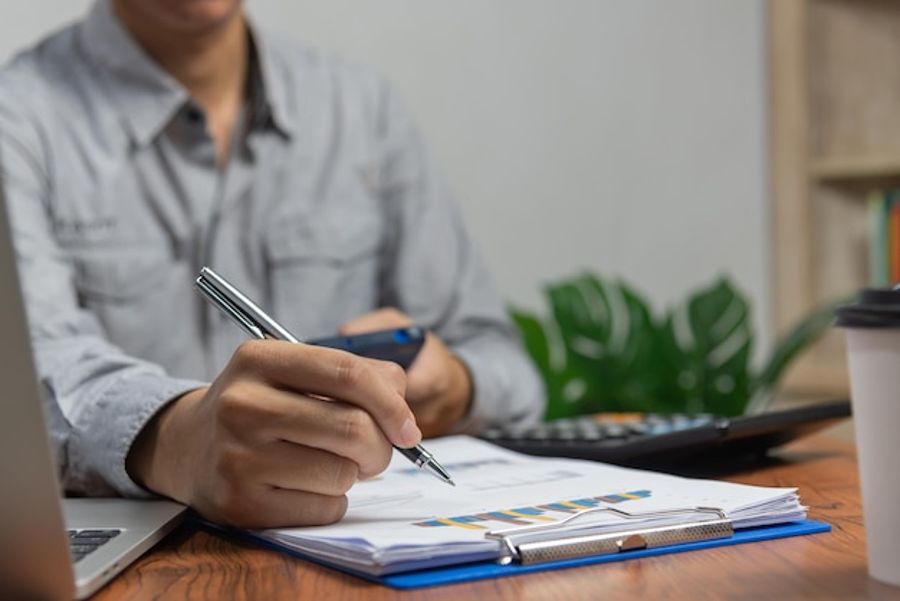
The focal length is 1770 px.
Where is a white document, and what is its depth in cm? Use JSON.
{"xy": [508, 501], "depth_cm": 82.6}
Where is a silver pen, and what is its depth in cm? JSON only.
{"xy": [278, 331], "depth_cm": 84.3}
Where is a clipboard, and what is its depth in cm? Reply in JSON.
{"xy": [580, 547], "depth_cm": 75.3}
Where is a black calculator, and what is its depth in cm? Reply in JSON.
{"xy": [672, 434], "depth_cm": 95.5}
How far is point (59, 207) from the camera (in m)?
1.33
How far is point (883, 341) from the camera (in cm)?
67.6
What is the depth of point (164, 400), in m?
0.90
